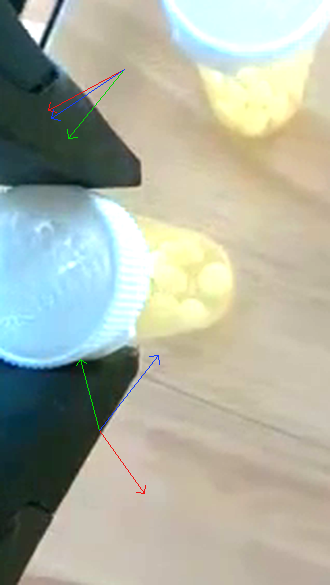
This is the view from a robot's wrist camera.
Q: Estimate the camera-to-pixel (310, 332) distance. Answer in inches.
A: 6.0 inches
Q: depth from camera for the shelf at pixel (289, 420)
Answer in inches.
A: 6.0 inches
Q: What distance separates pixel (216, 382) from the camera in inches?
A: 6.1 inches
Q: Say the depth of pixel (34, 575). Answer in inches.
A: 12.2 inches
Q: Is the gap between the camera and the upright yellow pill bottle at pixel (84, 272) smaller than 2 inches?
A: No
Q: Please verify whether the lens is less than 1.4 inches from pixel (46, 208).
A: No
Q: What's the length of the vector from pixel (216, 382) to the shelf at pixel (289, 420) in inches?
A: 0.7 inches
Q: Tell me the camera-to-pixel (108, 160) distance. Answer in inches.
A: 3.6 inches
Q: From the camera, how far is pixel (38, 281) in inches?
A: 3.6 inches
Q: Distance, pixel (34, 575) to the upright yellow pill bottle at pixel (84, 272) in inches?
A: 10.2 inches
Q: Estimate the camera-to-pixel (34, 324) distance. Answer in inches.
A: 3.6 inches
